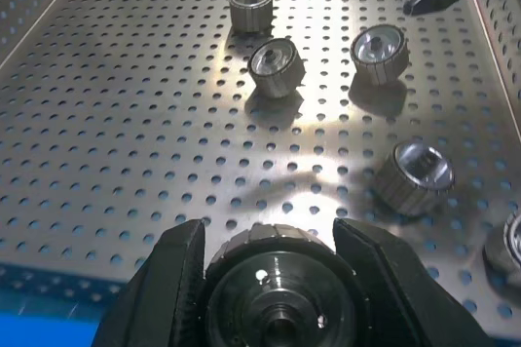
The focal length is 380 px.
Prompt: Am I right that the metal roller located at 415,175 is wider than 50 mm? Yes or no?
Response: No

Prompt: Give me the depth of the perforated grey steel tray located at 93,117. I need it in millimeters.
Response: Roughly 290 mm

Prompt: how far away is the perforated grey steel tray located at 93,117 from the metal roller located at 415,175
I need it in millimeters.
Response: Roughly 227 mm

